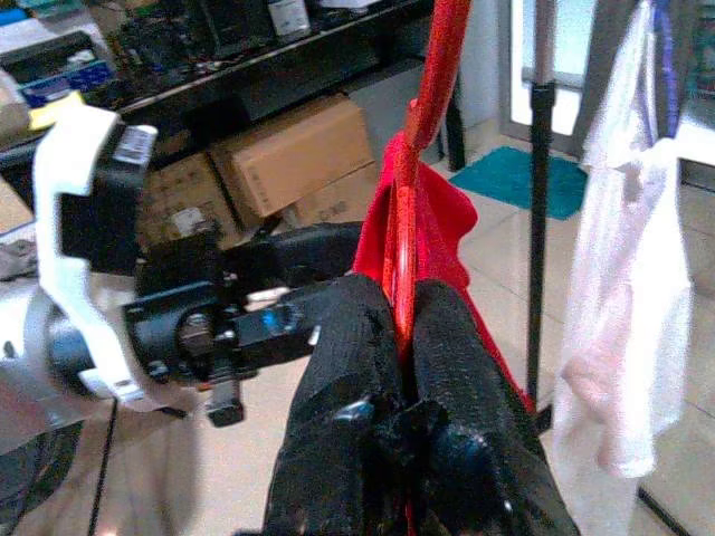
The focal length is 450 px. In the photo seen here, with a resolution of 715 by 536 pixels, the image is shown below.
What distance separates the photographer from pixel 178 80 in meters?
1.101

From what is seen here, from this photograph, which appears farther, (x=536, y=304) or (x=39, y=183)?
(x=536, y=304)

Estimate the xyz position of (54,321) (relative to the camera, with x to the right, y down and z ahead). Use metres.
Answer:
(-0.112, 0.022, 0.166)

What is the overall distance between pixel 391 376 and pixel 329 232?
0.426ft

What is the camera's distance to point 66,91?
1175 mm

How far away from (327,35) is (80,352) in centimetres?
118.1

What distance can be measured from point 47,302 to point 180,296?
5.2cm

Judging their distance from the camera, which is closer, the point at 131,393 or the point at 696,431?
the point at 131,393

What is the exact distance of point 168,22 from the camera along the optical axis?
45.30 inches

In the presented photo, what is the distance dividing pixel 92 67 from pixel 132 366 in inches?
52.13

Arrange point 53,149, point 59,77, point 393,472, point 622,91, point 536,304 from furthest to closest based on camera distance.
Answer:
point 59,77
point 536,304
point 622,91
point 53,149
point 393,472

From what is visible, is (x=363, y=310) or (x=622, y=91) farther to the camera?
(x=622, y=91)

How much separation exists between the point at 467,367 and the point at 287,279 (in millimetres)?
139

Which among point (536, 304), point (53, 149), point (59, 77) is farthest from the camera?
point (59, 77)

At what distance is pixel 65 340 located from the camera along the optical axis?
16.5cm

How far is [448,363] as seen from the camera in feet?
0.213

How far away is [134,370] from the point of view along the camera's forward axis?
163mm

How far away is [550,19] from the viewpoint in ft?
1.572

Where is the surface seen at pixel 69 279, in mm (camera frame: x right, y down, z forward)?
(-93, 6, 145)

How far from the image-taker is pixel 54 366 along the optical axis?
166mm

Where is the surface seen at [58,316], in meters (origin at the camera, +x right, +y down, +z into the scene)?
(-0.111, 0.021, 0.167)

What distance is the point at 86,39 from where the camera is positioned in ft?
4.073

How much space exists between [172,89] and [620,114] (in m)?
0.972
